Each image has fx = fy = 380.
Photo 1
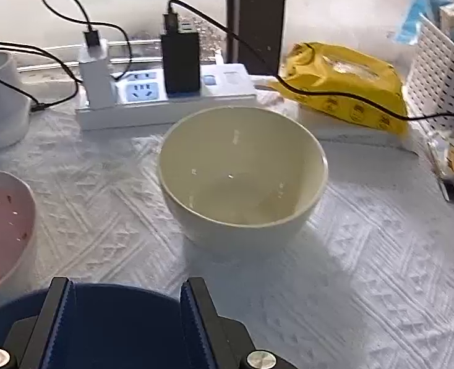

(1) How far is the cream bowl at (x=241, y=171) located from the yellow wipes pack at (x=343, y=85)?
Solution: Best guess: 13.3 centimetres.
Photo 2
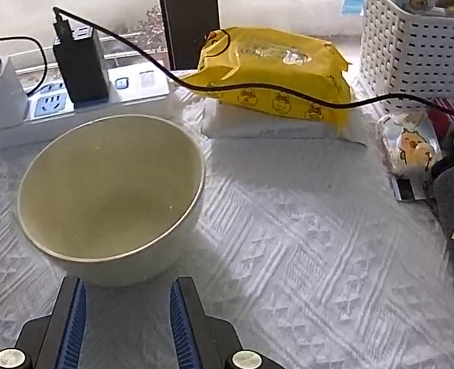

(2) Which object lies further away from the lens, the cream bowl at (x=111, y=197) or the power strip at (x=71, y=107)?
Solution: the power strip
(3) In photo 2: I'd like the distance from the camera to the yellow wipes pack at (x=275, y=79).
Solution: The camera is 29.8 centimetres from the yellow wipes pack at (x=275, y=79).
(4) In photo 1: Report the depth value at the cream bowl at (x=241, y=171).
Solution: That's 31.5 centimetres.
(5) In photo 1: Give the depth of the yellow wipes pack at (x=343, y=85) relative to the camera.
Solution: 34.2 centimetres, roughly.
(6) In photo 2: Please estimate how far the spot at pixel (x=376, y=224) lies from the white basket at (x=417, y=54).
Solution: About 14.7 centimetres.
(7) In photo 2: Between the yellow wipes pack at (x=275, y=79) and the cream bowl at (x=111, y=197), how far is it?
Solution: About 15.9 centimetres, straight-line.
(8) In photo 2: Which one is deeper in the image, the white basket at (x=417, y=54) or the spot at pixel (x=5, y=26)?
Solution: I'd go with the spot at pixel (x=5, y=26).
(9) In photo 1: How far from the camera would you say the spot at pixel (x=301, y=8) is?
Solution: I'd say 176.0 centimetres.
